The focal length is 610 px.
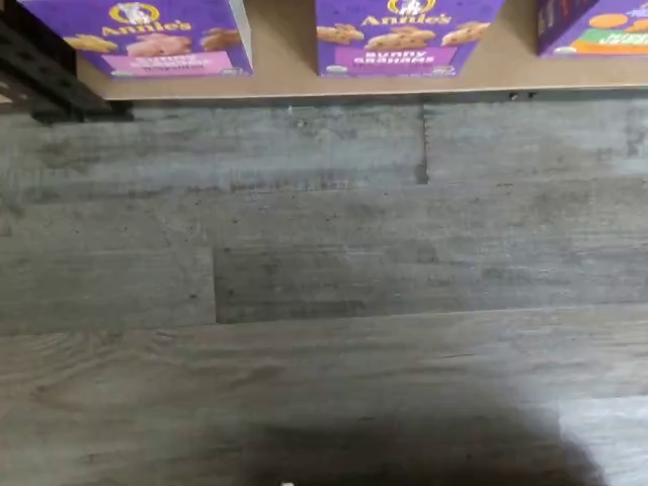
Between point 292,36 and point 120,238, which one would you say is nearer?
point 292,36

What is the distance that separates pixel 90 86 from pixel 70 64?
2.6cm

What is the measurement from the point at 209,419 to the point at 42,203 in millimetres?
298

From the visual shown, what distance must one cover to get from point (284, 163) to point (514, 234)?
0.872 feet

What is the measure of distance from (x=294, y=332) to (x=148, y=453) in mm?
201

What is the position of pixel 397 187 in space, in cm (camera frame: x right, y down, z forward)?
(7.1, -7.3, 67.3)

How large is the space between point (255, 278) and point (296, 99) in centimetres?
20.3

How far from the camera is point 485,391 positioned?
663 mm

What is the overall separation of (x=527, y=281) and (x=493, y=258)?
0.044 metres

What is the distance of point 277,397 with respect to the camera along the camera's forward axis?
66.2 centimetres

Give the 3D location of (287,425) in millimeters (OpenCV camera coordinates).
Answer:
(-49, 185, 660)

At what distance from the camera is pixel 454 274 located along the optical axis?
669 mm

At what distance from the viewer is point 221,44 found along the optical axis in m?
0.504

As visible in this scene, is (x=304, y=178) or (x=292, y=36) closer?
(x=292, y=36)

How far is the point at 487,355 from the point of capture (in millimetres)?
664

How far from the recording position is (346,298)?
66.7 cm

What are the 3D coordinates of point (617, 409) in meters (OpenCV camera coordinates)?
(0.307, 0.168, 0.663)

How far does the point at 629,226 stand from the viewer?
674mm

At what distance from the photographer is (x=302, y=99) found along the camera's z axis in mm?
677

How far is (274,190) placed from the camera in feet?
2.206
